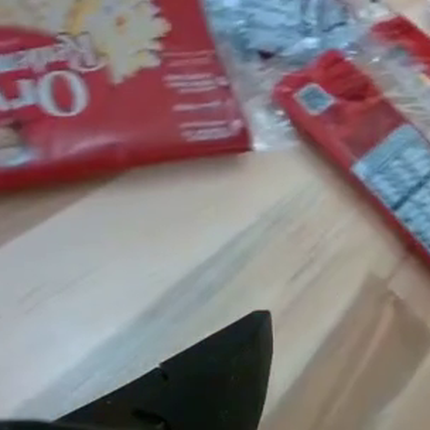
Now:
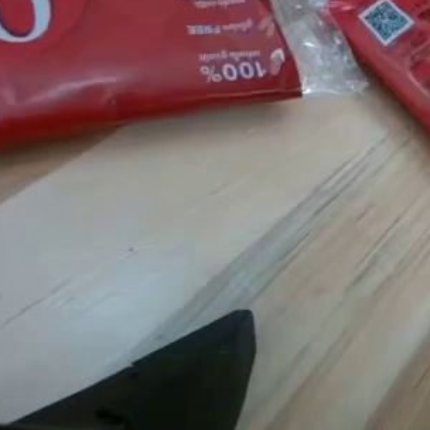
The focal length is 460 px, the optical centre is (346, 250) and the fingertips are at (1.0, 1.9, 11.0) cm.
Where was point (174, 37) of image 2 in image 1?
[165, 112]
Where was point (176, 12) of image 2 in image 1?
[167, 96]
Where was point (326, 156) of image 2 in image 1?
[270, 191]
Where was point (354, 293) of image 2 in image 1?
[290, 287]
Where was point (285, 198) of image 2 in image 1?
[240, 221]
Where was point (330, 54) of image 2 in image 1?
[274, 121]
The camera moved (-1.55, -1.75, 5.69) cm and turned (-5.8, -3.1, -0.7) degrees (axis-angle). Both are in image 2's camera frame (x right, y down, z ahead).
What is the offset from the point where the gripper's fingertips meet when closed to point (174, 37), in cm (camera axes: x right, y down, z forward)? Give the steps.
Same point in image 1: (165, 112)
Lens distortion: small
Corrected for the turn = (165, 112) rotated by (5.8, 3.1, 0.7) degrees = (189, 61)
Disparity in y = 61 - 37 = 24 px
Pixels from centre = 61 - 250 = -189 px
Depth = (focal length · move down - pixels from centre · move ahead) / disparity = (460 · (-1.75) - (-189) · 5.69) / 24 = (-805 - (-1075.41)) / 24 = 270.41 / 24 = 11.3 cm
Right of the camera = (x - centre x) · depth / focal length = (174 - 346) · 11.3 / 460 = -4.2 cm
Down from the camera = (y - centre y) · depth / focal length = (37 - 250) · 11.3 / 460 = -5.2 cm
From the fingertips = (right, down, depth) - fingertips = (-4.2, -5.2, 11.3) - (1.0, 1.9, 11.0) = (-5.2, -7.1, 0.3) cm
Between the fingers? no
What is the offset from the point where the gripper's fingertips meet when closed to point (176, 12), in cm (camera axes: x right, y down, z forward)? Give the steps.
Same point in image 1: (167, 96)
Lens distortion: small
Corrected for the turn = (167, 96) rotated by (5.8, 3.1, 0.7) degrees = (191, 44)
Disparity in y = 44 - 12 = 32 px
Pixels from centre = 44 - 250 = -206 px
Depth = (focal length · move down - pixels from centre · move ahead) / disparity = (460 · (-1.75) - (-206) · 5.69) / 32 = (-805 - (-1172.14)) / 32 = 367.14 / 32 = 11.5 cm
Right of the camera = (x - centre x) · depth / focal length = (176 - 346) · 11.5 / 460 = -4.2 cm
Down from the camera = (y - centre y) · depth / focal length = (12 - 250) · 11.5 / 460 = -6.0 cm
From the fingertips = (right, down, depth) - fingertips = (-4.2, -6.0, 11.5) - (1.0, 1.9, 11.0) = (-5.2, -7.9, 0.5) cm
Between the fingers? no
